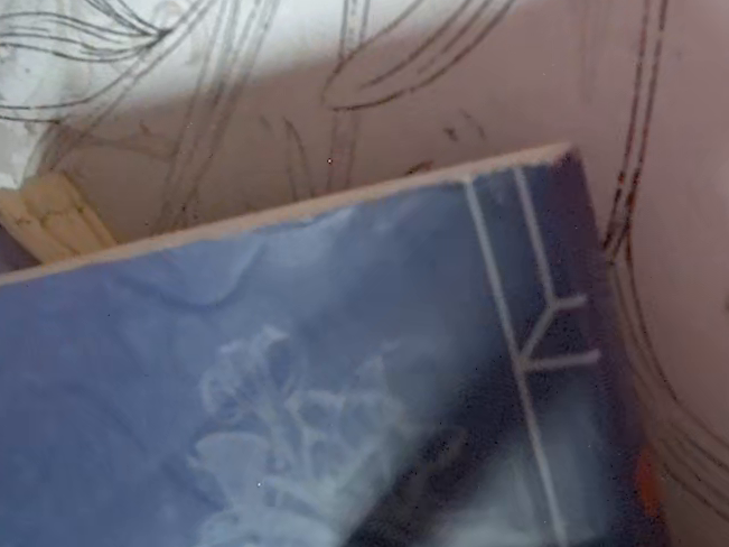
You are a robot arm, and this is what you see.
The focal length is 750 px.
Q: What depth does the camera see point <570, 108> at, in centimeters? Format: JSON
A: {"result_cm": 8.7}
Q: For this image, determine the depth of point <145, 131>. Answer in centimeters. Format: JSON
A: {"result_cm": 14.9}
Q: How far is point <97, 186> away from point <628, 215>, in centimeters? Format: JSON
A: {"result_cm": 11.5}
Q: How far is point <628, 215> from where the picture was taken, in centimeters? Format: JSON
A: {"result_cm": 8.6}
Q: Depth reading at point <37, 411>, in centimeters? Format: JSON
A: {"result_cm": 12.1}
